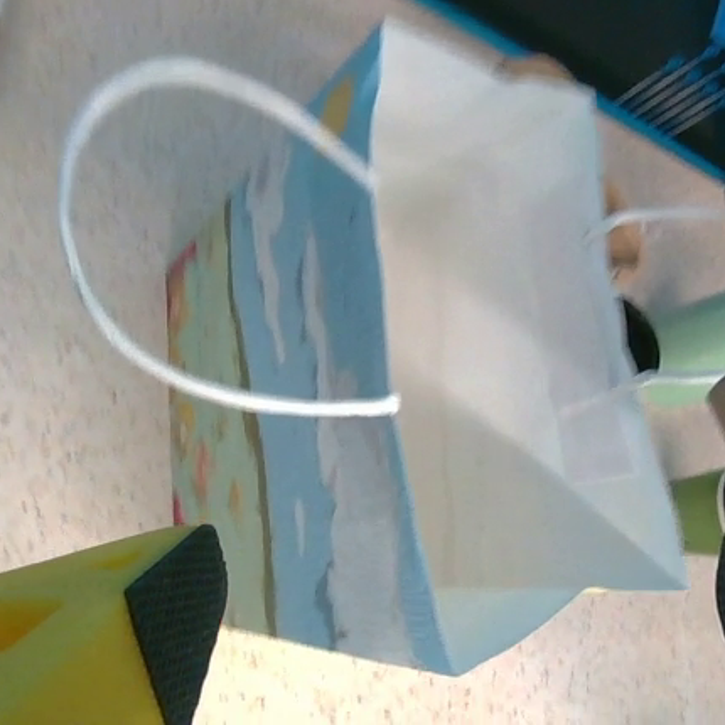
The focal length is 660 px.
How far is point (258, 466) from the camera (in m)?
0.283
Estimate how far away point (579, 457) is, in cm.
28.5
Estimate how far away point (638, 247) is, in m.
0.589
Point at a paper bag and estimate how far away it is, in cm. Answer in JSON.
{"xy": [418, 538], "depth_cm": 17.8}
